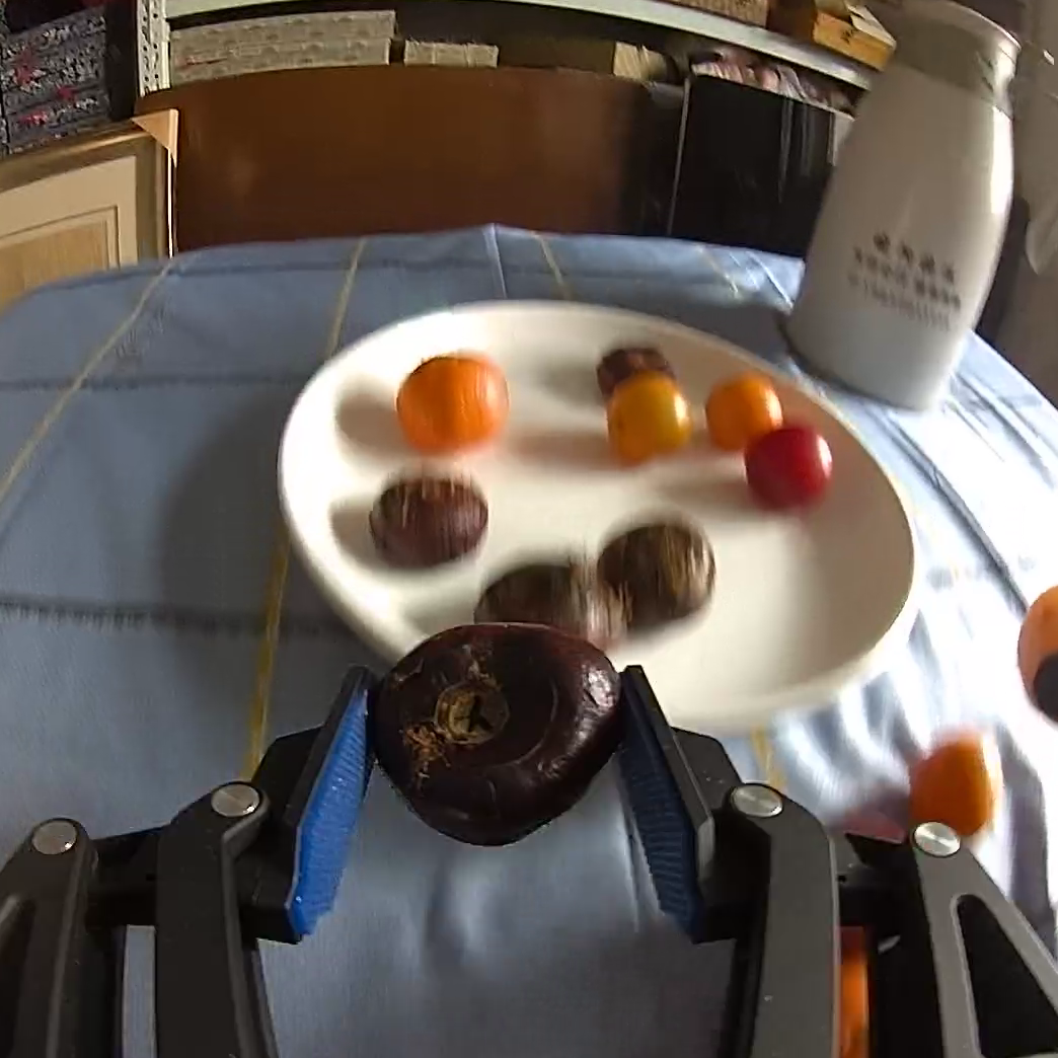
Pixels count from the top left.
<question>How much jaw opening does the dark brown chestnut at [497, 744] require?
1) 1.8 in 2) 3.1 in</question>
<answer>1</answer>
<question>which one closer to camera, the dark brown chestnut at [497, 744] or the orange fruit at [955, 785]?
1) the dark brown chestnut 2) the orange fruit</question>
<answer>1</answer>
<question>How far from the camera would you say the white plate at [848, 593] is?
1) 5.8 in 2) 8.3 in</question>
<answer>2</answer>
